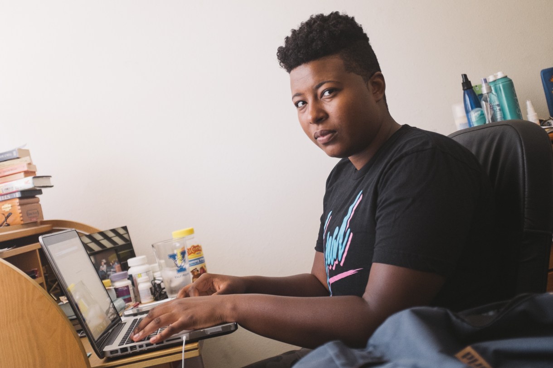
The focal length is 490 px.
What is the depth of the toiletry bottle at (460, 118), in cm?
202.5
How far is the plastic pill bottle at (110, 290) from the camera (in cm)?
158.6
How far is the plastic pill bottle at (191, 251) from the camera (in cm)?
160.5
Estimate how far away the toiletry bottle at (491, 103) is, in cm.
195.3
